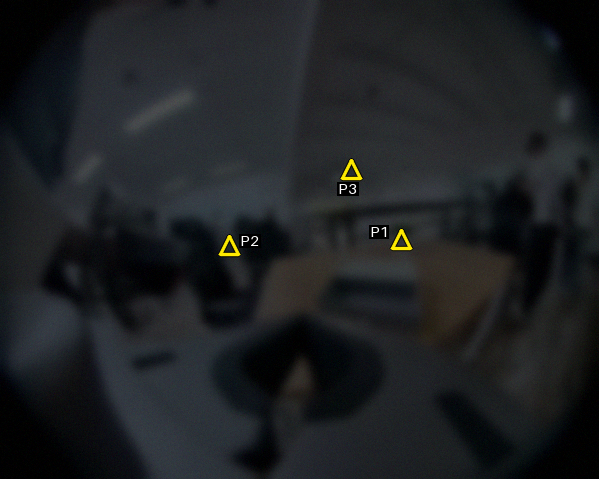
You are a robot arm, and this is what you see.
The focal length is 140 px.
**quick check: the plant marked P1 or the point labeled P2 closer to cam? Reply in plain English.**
The plant marked P1 is closer to the camera.

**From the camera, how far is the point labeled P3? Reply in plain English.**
About 19.4 ft.

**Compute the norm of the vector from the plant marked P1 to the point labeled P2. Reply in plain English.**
They're about 16.9 ft apart.

